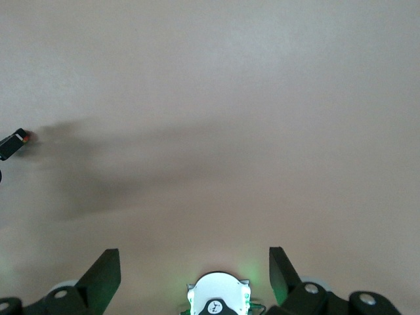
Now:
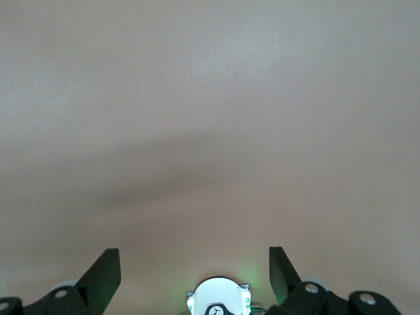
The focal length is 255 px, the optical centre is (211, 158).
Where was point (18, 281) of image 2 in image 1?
[25, 266]
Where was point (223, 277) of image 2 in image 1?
[223, 273]
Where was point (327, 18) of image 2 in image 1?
[341, 14]
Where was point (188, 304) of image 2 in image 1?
[188, 297]
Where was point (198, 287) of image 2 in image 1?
[198, 280]
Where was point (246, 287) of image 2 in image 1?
[246, 283]
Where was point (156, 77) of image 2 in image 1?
[162, 71]
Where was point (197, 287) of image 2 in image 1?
[198, 281]
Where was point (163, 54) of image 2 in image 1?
[169, 47]
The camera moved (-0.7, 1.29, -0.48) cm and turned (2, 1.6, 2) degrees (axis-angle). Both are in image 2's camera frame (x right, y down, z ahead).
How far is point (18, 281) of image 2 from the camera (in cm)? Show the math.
In image 1: (25, 266)
Lens distortion: small
Without the rotation = (25, 266) rotated by (-2, -1.6, -2) degrees = (15, 286)
Disparity in y = 286 - 281 = 5 px, too small to triangulate
Depth by eye ~ 74.3 cm
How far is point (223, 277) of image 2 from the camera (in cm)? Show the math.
In image 1: (223, 273)
Lens distortion: small
Without the rotation = (223, 273) rotated by (-2, -1.6, -2) degrees = (220, 283)
Disparity in y = 283 - 277 = 6 px, too small to triangulate
Depth by eye ~ 73.6 cm
